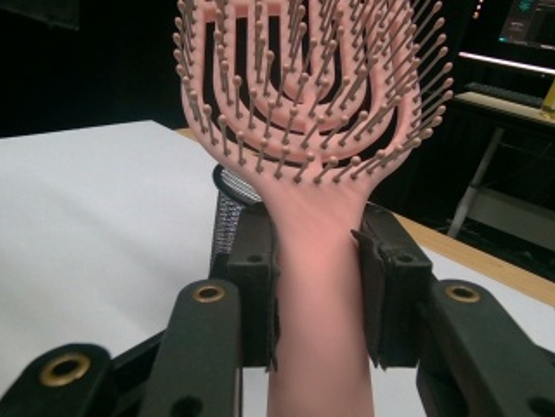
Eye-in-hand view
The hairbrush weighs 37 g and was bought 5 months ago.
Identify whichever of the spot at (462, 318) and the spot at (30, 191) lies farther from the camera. The spot at (30, 191).
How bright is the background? The background is mostly dark, especially at the top.
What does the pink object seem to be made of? Plastic
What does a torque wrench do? It tightens a bolt or nut to a set amount of torque.
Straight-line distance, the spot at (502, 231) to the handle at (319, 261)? 176.3 cm.
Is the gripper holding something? Yes, the gripper is holding a pink hairbrush.
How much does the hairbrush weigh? 37 g
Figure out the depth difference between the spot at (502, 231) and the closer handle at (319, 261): 148.9 cm.
